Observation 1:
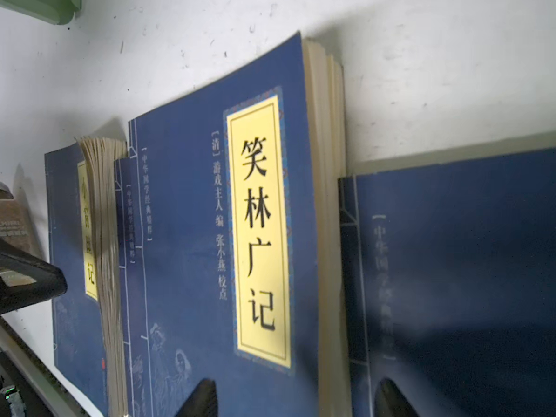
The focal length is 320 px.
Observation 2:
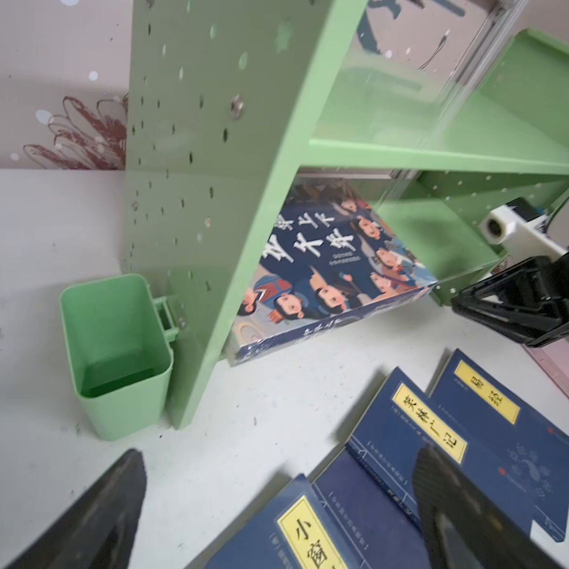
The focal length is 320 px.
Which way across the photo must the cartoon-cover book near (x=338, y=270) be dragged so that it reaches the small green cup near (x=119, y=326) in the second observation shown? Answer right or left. Left
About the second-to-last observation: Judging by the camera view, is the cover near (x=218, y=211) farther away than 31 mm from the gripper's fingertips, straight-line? Yes
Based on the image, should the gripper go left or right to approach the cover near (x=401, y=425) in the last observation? Right
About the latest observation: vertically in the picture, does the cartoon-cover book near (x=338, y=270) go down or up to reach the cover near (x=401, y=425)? Down
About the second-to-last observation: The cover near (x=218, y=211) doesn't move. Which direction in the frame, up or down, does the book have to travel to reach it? Up
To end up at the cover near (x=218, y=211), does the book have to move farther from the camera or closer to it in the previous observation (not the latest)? Closer
